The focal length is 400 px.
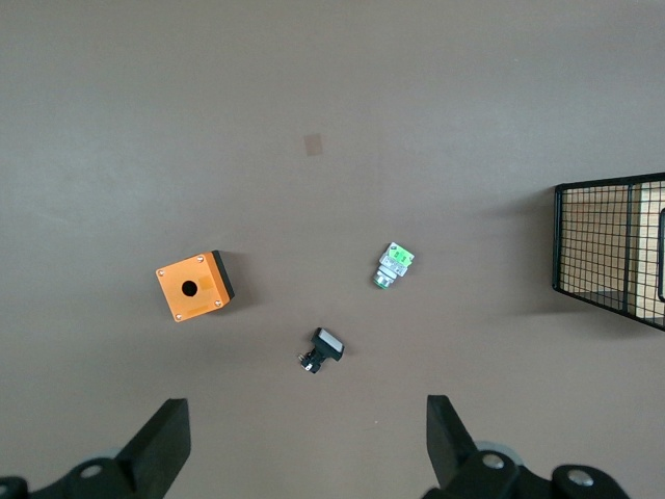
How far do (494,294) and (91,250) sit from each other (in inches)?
23.82

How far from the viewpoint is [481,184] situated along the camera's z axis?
58.3 centimetres

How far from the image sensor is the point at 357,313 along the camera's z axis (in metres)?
0.61

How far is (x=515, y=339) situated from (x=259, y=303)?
393 millimetres

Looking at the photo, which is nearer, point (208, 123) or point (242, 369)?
point (208, 123)

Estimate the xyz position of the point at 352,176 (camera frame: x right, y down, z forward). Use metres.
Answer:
(0.024, -0.112, 0.582)

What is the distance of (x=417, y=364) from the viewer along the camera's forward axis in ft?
2.02

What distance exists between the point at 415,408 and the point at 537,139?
439 mm

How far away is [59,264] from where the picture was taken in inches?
23.61

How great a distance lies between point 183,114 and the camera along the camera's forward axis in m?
0.57

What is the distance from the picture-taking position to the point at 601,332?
23.93 inches

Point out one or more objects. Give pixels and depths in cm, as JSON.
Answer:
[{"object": "rack", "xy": [614, 250], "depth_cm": 52.7}, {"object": "orange box", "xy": [192, 287], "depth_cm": 54.5}]

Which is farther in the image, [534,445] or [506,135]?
[534,445]

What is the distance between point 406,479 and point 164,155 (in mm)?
622

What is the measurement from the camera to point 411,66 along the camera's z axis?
1.849ft

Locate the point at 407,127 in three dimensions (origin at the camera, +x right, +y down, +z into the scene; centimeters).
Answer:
(10.3, -18.1, 57.4)

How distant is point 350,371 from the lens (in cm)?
61.7
